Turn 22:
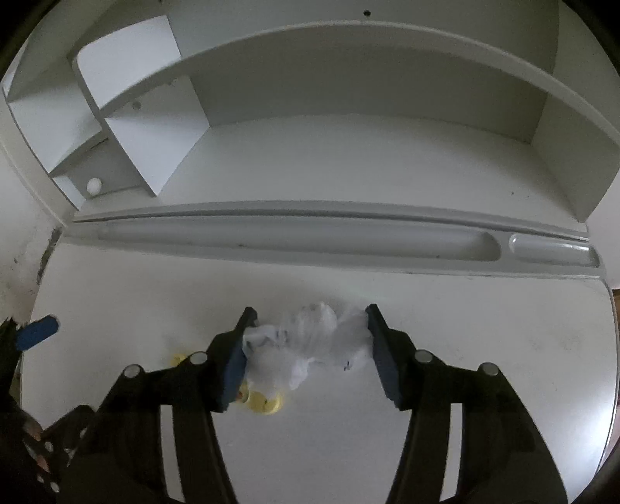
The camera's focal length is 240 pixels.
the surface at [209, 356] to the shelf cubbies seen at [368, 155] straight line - 7.9 in
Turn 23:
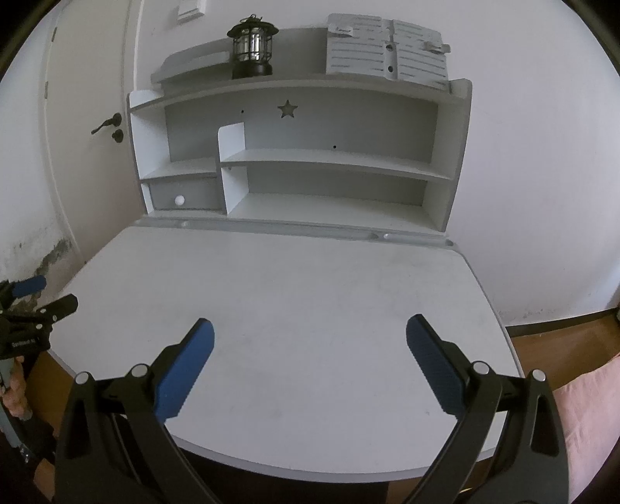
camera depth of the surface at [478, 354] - 8.7 in
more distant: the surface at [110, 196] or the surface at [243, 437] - the surface at [110, 196]
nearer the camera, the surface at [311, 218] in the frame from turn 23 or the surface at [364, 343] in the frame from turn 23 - the surface at [364, 343] in the frame from turn 23
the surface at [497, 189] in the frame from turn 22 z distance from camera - 6.4 in
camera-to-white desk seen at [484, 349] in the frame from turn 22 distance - 4.0 in
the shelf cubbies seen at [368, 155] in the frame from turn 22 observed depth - 7.9 in
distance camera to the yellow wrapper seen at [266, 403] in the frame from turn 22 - 3.9 in
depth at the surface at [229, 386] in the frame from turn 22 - 2.8 in
